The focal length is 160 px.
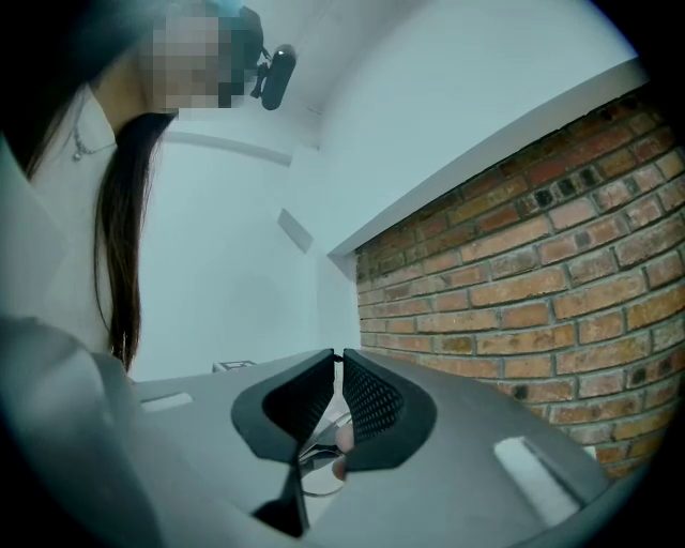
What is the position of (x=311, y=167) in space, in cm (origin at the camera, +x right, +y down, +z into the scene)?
(-20.4, -67.5, 93.0)

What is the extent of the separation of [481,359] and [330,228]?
0.738m

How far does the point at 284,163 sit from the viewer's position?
3.212 feet

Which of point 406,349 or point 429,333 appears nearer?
point 429,333

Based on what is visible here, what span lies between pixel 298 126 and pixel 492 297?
67.75 inches

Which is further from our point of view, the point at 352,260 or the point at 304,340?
the point at 352,260

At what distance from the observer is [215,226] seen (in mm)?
659

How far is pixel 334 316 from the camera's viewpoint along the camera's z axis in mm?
717

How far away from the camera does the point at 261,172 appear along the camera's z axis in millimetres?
857

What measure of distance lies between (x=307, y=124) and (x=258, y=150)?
2.216 feet

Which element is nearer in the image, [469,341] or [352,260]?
[469,341]

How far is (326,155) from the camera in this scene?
0.944 metres

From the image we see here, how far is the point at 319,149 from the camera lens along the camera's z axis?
1.112 m

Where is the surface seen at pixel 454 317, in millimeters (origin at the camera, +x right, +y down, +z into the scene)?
(305, 126, 383)

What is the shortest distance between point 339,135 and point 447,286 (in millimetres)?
1026

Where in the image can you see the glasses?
(320, 471)

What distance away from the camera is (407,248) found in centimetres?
55.8

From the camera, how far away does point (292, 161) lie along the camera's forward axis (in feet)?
3.100
